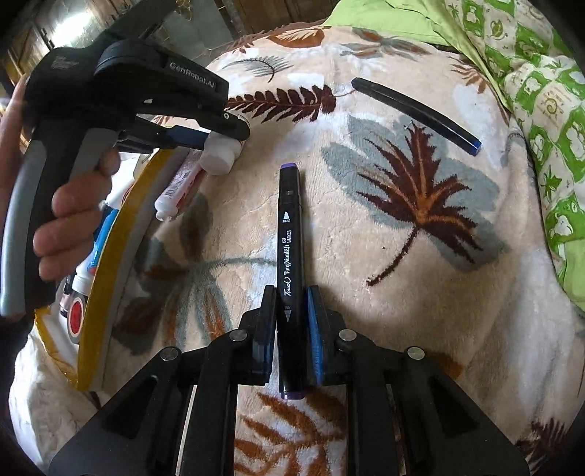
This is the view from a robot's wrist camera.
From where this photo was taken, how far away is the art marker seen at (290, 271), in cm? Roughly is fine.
About 12 centimetres from the camera.
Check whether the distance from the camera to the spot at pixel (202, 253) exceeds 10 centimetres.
yes
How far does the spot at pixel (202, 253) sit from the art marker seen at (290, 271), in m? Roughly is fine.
Close to 0.07 metres.
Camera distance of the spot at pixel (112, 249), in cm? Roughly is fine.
That's 15 centimetres.
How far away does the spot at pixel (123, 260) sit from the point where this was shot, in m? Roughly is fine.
It's about 0.16 metres away.
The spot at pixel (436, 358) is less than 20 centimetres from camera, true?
yes
